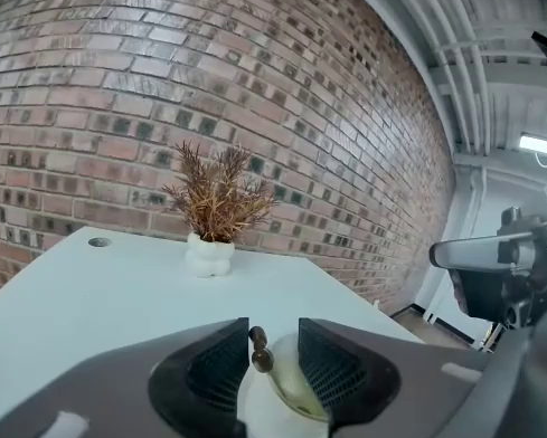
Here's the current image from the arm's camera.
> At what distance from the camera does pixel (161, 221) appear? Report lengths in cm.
43.3 centimeters.
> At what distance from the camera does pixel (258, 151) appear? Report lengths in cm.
52.4 centimeters.
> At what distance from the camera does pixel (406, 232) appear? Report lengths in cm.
121.5 centimeters.
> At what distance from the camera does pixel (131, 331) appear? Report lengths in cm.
14.6 centimeters.
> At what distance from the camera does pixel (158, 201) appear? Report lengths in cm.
41.8 centimeters.
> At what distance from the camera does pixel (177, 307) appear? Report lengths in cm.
21.9 centimeters.
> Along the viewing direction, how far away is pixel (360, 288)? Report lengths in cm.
105.3 centimeters.
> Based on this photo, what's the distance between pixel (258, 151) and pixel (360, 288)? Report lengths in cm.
110.2 centimeters.
